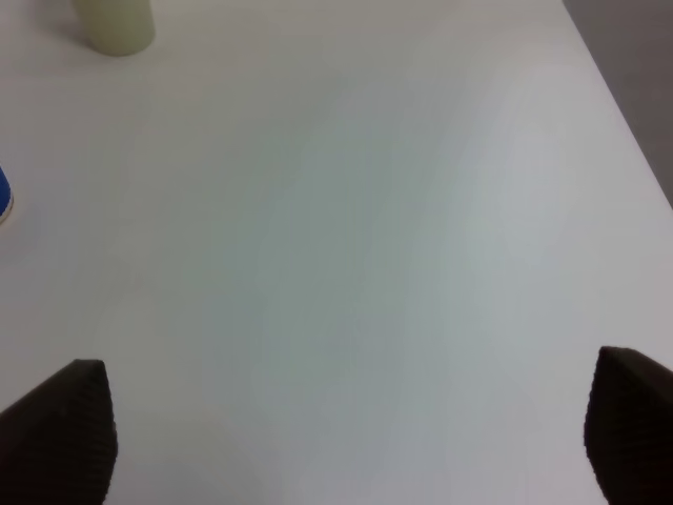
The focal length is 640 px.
[request] Should the TCP slide left or right to align with the blue cup located at column 3, row 196?
[reply] I'm going with left.
[request] How far forward must the end effector still travel before its fingertips come level with the blue cup located at column 3, row 196?
[reply] Looks like 28.5 centimeters.
